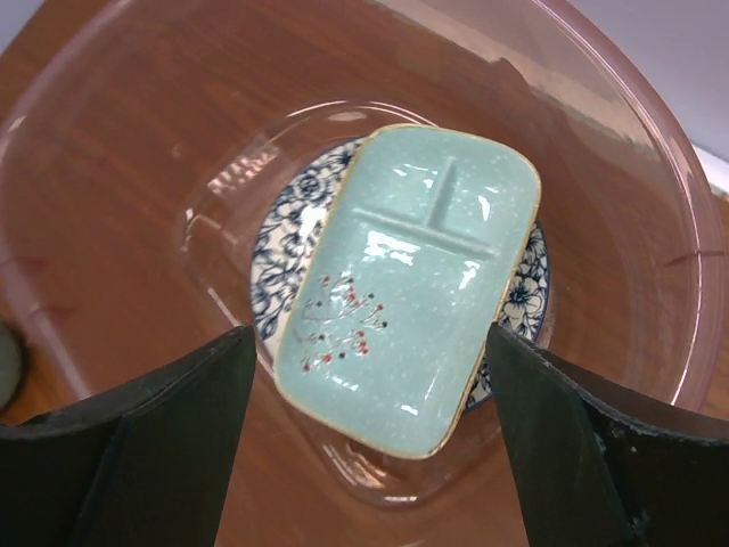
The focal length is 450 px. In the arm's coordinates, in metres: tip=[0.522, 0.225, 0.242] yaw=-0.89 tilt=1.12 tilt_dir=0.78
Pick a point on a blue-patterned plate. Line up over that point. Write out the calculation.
Blue-patterned plate: pixel (289, 233)
Where the gripper would land: (422, 362)
Offset right in the picture ≈ -0.102 m
Offset up in the picture ≈ 0.101 m
Picture right, in the arm's axes = (cos(yaw), sin(yaw)) = (cos(-0.89), sin(-0.89)) = (0.629, -0.777)
Picture up, in the arm's axes = (-sin(yaw), cos(yaw)) = (0.777, 0.629)
Move = offset right × picture right + offset up × picture up = -0.102 × (0.629, -0.777) + 0.101 × (0.777, 0.629) = (0.014, 0.143) m
Goal = tip + move = (0.522, 0.225) + (0.014, 0.143) = (0.536, 0.368) m
Length of the move = √(0.014² + 0.143²) = 0.144 m
Lined up to begin with (within 0.02 m)? 0.144 ≥ 0.02, so no
